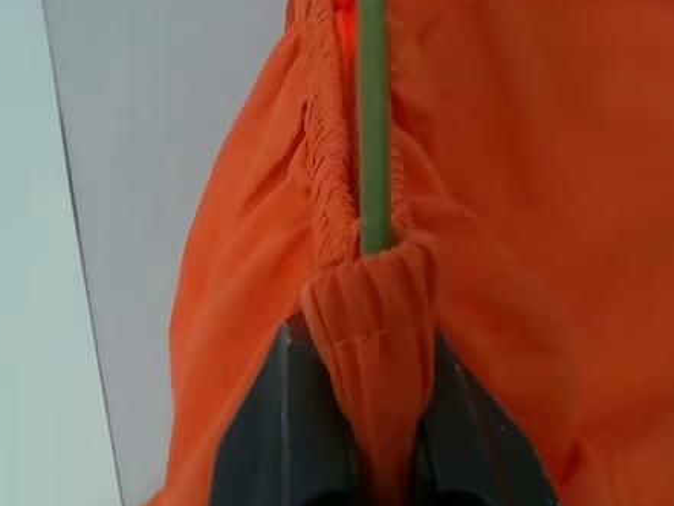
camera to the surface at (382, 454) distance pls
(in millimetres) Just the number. 67
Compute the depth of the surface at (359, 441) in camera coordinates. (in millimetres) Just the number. 66
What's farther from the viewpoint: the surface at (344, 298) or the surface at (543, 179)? surface at (543, 179)
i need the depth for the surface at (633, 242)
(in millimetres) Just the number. 179
